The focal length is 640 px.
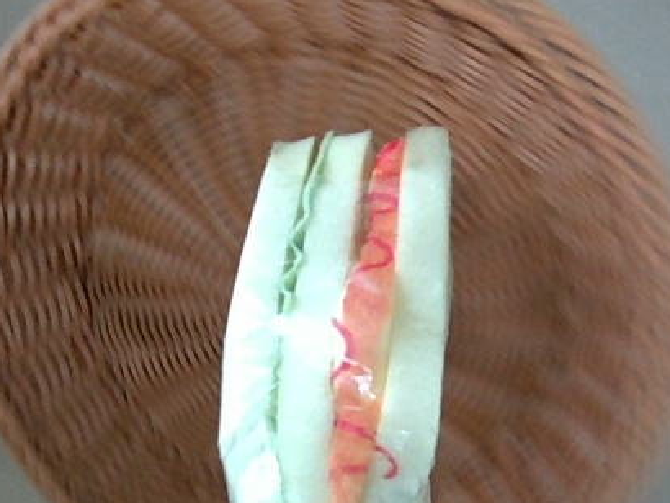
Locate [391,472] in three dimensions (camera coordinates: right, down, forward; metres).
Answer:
(0.011, 0.042, 0.118)

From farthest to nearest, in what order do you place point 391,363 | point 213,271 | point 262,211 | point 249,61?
point 213,271 → point 249,61 → point 262,211 → point 391,363

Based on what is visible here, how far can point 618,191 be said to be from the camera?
21.2cm

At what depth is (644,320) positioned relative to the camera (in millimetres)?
220

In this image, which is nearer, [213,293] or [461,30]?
[461,30]

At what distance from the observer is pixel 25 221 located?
0.278 metres

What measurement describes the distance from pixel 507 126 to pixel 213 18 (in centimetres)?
11.8

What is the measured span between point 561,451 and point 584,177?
4.50 inches

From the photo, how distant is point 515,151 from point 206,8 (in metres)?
0.128

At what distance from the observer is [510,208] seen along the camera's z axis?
0.259 m

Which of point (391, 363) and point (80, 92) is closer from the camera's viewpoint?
point (391, 363)

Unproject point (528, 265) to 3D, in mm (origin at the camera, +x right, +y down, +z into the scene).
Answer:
(82, 6, 263)

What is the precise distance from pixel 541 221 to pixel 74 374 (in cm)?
22.4

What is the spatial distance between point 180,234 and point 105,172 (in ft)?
0.138

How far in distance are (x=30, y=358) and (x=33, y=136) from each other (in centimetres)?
10.0

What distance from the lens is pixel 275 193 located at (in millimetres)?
151

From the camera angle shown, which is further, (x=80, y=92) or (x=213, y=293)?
(x=213, y=293)

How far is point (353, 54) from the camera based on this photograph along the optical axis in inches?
10.06

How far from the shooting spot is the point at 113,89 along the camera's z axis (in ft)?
0.868

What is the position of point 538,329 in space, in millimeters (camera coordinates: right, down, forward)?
(88, 34, 268)

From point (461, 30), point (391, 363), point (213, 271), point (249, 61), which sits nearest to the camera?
point (391, 363)

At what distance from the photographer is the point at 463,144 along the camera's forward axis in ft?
0.838

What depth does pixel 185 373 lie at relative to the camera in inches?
12.07
